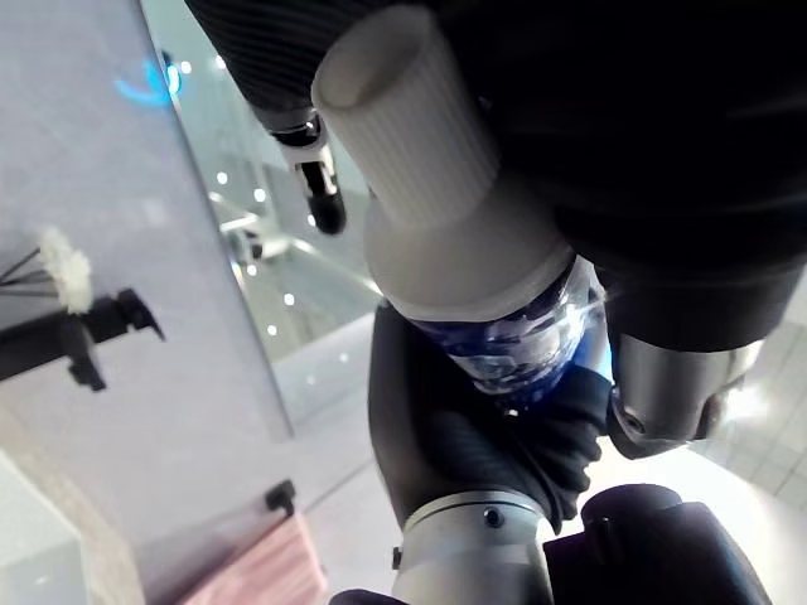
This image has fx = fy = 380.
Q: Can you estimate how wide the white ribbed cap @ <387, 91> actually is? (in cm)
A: About 2.1 centimetres
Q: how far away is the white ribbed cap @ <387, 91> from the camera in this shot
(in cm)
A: About 5.4 centimetres
